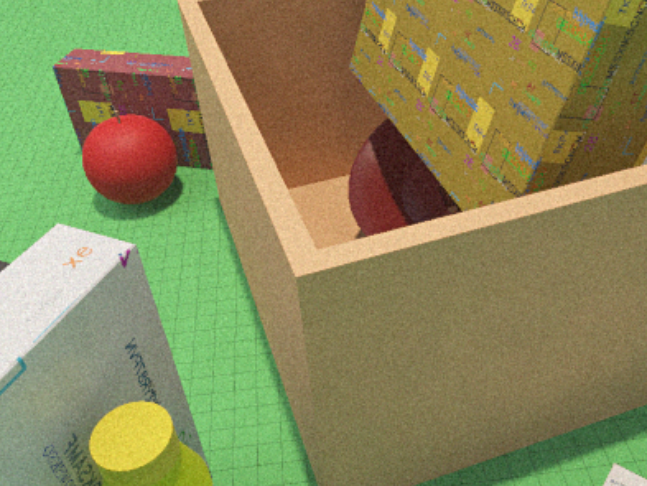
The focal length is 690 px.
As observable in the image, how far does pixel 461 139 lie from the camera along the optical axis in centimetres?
36.7

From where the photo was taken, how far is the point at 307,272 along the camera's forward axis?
254 millimetres

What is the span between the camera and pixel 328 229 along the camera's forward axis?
54.0 centimetres

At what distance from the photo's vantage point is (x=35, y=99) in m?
0.751

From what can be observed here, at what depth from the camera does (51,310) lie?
0.819ft

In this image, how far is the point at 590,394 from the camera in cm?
37.0

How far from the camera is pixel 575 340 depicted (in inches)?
13.15
